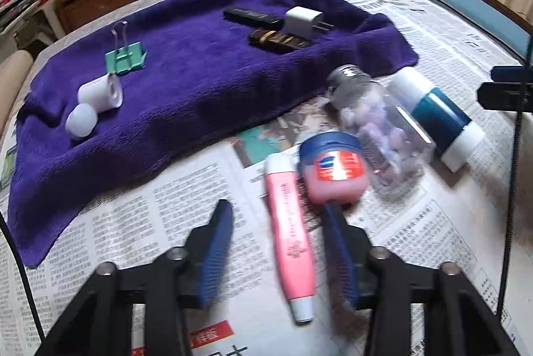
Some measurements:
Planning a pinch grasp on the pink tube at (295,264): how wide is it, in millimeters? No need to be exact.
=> 15 mm.
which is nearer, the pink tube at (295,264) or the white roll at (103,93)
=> The pink tube.
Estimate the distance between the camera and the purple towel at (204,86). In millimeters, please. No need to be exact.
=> 135 mm.
